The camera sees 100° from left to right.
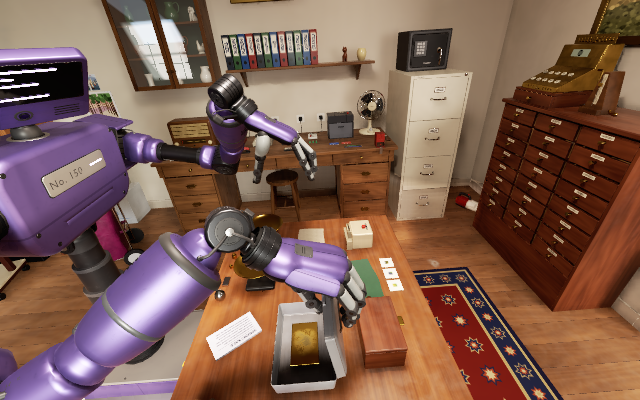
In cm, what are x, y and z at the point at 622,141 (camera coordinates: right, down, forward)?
(141.9, -27.4, 126.9)

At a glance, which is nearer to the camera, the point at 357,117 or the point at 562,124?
the point at 562,124

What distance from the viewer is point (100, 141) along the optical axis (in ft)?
3.356

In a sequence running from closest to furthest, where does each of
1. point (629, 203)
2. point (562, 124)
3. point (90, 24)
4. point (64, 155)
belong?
point (64, 155)
point (629, 203)
point (562, 124)
point (90, 24)

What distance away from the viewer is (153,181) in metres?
3.050

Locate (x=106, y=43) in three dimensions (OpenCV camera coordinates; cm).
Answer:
(-188.0, -137.8, 238.2)

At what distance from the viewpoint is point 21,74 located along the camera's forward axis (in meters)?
0.694

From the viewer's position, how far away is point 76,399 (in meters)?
0.416

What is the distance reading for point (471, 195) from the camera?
119.73 inches

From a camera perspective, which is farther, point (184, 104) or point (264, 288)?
point (184, 104)

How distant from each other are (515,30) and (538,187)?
1.553 metres

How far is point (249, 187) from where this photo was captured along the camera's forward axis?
314.4 cm

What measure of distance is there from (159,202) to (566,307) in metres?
3.795

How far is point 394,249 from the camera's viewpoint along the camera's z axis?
46.04 inches

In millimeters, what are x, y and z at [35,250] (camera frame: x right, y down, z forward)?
(-827, 147, 786)

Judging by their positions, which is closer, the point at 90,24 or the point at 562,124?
the point at 562,124

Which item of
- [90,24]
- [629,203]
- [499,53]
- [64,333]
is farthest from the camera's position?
[499,53]

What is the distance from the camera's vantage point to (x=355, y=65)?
2561 mm

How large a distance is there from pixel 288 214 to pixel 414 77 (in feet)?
5.725

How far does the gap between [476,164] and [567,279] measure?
1.745 meters

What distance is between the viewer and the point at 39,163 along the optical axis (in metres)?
0.788

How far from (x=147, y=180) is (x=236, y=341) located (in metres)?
2.851

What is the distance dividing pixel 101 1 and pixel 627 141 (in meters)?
3.641
